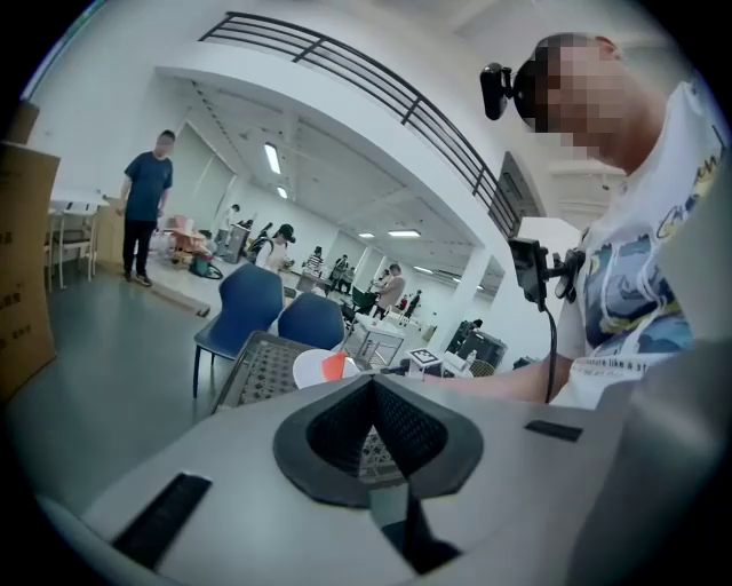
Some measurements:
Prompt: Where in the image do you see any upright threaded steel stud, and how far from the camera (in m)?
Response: I can't spot any upright threaded steel stud.

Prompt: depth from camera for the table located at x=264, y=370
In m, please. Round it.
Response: I'd say 0.6 m.

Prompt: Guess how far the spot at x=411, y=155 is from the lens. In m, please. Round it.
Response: Roughly 1.7 m.

